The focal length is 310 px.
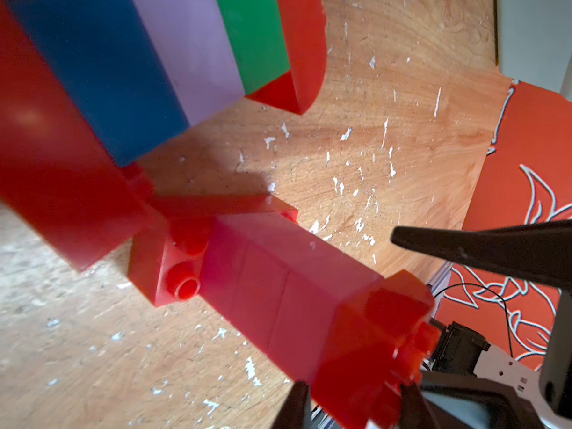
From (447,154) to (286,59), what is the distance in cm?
31.6

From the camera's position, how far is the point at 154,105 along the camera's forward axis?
77 mm

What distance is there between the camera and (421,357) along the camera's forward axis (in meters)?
0.082

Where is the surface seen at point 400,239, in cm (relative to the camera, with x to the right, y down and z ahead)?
(4.3, 0.9, 11.2)

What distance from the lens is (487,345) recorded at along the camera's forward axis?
426 millimetres

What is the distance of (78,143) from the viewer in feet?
0.229

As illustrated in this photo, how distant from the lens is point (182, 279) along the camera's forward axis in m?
0.114

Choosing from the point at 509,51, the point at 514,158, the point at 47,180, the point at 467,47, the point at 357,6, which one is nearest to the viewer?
the point at 47,180

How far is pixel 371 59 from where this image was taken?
17.5cm

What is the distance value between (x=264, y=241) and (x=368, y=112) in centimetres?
12.4

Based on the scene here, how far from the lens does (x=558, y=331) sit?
0.332 ft

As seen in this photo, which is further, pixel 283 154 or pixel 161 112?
pixel 283 154

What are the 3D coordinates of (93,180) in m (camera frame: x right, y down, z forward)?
(-0.038, -0.006, 0.074)

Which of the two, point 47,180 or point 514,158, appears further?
point 514,158

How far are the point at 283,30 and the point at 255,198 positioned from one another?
0.070 meters

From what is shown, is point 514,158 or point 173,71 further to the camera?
point 514,158

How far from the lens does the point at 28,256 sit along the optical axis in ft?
0.332

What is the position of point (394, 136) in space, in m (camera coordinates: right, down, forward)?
(0.084, -0.056, 0.231)

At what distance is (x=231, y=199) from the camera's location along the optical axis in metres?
0.137

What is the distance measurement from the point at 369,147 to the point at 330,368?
0.506 ft

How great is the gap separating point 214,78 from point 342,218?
15.1cm

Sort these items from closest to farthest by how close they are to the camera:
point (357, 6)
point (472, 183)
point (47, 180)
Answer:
point (47, 180) → point (357, 6) → point (472, 183)

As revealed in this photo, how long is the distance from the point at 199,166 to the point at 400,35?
14.8 centimetres
